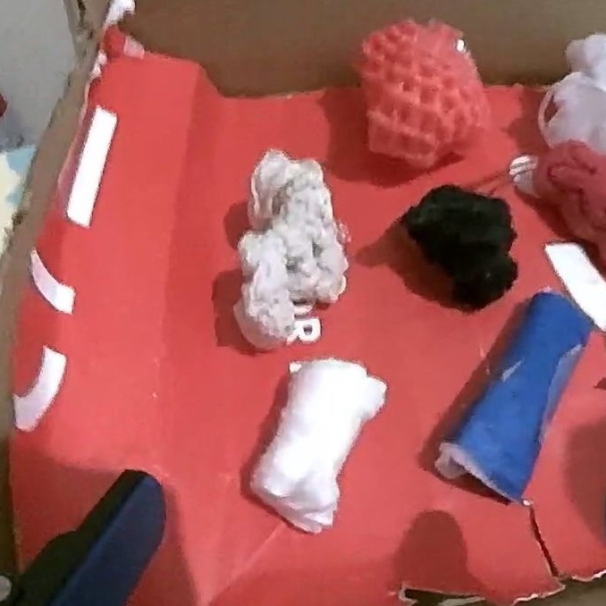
1. In a mirror-image copy of this photo, is the blue roll to the left or right of the coral knobbly sponge?
left
2. If a text caption were centered exactly between the blue roll and the grey scrunchie seen at (288, 245), on which side of the caption would the blue roll be: left or right?
right
3. If the image were flipped left-to-right, on which side of the black scrunchie seen at (462, 245) would the white wad be, right or left?
right
4. In a horizontally flipped, selfie-style version of this photo, is the coral knobbly sponge on the left or right?
left
5. If fog creeps into the image from the top edge, which of the grey scrunchie seen at (288, 245) or the blue roll is swallowed first?
the grey scrunchie
6. Which border of the image, left or right, is nearer to the black scrunchie seen at (462, 245)?
right
